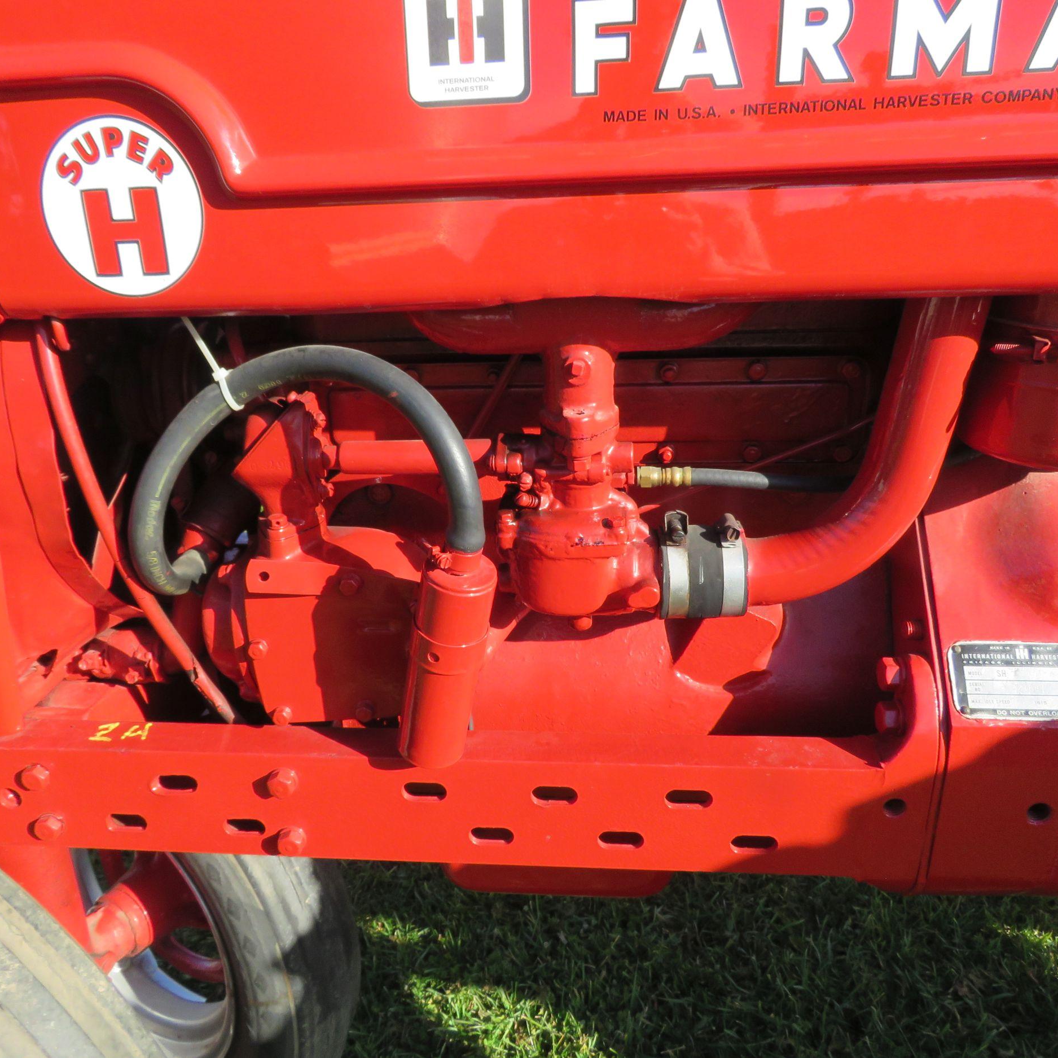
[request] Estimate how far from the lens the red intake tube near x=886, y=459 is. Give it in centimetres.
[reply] 75.5 cm
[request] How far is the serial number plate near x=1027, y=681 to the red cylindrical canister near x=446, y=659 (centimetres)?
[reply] 38.1 cm
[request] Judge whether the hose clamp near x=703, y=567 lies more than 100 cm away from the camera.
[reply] No
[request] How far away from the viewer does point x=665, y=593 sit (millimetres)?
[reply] 785 mm
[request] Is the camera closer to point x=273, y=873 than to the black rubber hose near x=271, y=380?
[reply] No
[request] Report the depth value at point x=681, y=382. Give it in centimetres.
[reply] 84.2 cm
